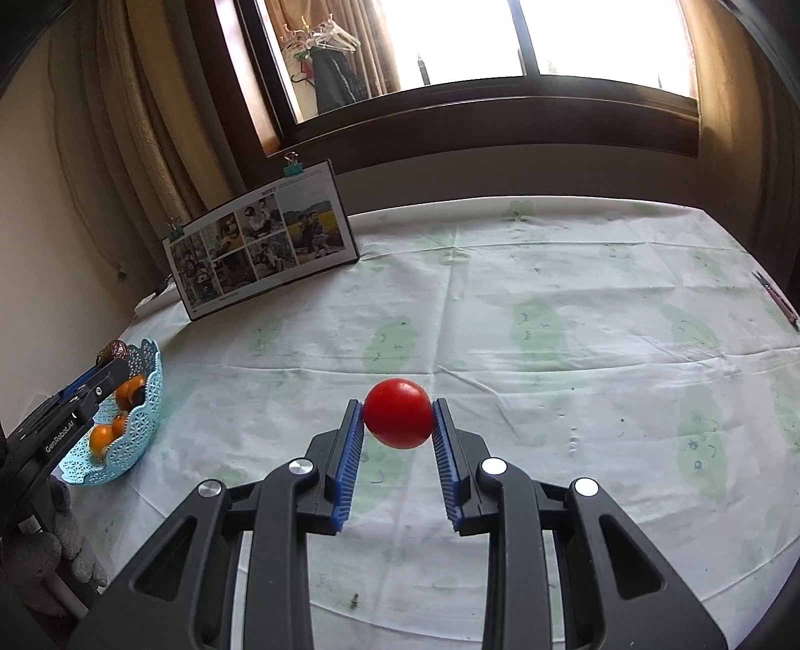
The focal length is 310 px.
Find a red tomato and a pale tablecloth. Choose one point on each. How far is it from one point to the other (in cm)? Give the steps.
Red tomato: at (398, 419), depth ~ 11.0 cm
Pale tablecloth: at (575, 310), depth ~ 23.1 cm
Gap across the image ~ 16.0 cm
Depth gap = 23.1 - 11.0 = 12.1 cm
Straight-line distance = sqrt(gap across the image**2 + depth gap**2) = sqrt(16.0**2 + 12.1**2) = 20.1 cm
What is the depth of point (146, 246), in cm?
72.1
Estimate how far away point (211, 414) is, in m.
0.248
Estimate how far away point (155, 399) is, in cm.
23.1
